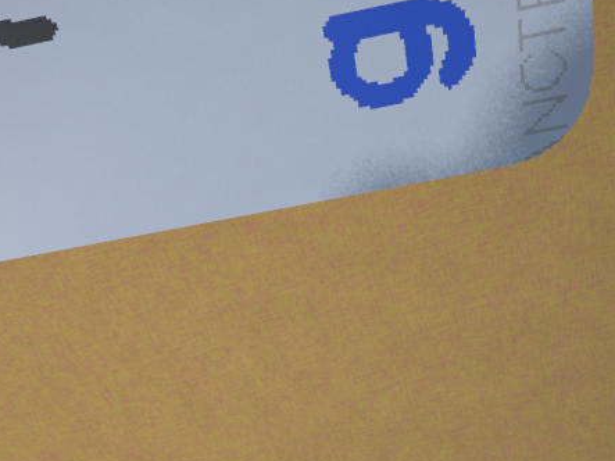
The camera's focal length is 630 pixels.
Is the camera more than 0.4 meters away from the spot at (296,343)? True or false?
true
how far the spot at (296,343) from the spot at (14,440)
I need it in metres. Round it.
about 0.52 meters
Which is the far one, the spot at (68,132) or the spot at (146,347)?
the spot at (146,347)
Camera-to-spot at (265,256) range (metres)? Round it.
about 0.94 meters
